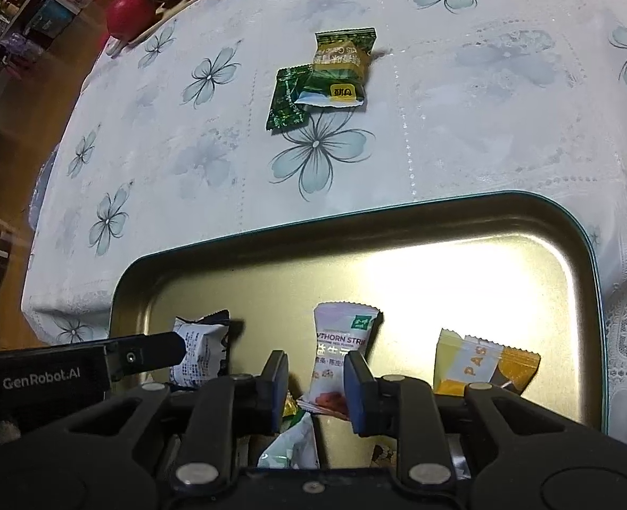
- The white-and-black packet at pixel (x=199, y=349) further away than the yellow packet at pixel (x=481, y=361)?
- yes
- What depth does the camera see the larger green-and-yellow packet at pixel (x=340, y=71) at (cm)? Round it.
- 26cm
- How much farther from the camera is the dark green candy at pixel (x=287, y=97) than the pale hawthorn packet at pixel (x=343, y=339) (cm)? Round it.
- 8cm
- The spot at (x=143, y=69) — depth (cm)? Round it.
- 47cm
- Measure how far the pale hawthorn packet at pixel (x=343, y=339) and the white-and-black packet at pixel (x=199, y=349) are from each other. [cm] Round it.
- 9cm
